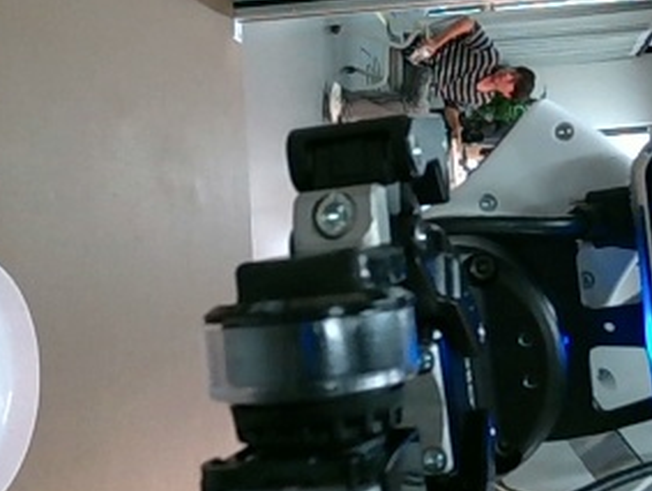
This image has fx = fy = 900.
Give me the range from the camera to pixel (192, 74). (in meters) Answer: 1.204
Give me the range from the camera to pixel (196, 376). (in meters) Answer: 1.164
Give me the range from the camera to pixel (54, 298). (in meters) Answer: 0.829
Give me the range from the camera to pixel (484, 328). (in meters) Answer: 0.283
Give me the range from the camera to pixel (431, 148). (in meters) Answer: 0.221
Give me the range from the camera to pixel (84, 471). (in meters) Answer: 0.865
